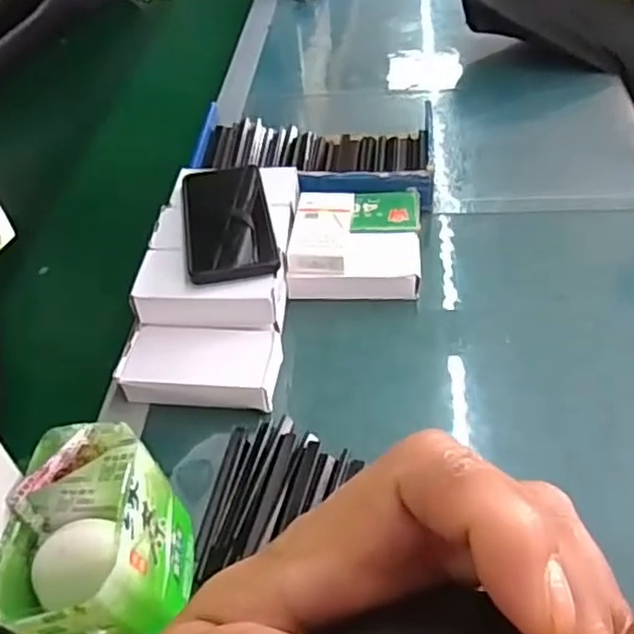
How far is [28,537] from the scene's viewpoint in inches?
14.60

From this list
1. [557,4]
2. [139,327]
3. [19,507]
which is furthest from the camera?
[557,4]

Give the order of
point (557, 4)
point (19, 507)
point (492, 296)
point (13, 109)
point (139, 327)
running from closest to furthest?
1. point (19, 507)
2. point (139, 327)
3. point (492, 296)
4. point (557, 4)
5. point (13, 109)

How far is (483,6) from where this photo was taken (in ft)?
3.108

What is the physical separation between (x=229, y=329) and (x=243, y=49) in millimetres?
671

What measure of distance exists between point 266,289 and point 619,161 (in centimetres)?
50.6

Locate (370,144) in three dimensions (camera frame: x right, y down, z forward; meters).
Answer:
(0.063, -0.203, 0.798)

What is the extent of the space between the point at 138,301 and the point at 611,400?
0.397 metres

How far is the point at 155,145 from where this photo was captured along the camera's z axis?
1017 millimetres

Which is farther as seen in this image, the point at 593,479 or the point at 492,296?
the point at 492,296

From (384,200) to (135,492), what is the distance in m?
0.436

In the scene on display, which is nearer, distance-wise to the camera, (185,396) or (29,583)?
(29,583)

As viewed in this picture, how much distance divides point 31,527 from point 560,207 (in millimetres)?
585

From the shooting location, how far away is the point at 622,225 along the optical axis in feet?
2.186

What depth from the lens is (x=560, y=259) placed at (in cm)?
65.8

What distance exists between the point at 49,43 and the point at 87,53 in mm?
95

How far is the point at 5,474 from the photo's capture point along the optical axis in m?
0.355

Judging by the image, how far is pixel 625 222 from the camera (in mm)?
669

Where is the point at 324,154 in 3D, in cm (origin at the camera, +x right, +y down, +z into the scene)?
(0.9, -19.0, 78.8)

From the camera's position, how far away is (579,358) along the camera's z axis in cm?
58.3

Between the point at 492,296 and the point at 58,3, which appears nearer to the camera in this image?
the point at 492,296

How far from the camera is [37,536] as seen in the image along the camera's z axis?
1.229 ft

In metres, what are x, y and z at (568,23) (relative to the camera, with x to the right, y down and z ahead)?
(0.354, -0.413, 0.954)
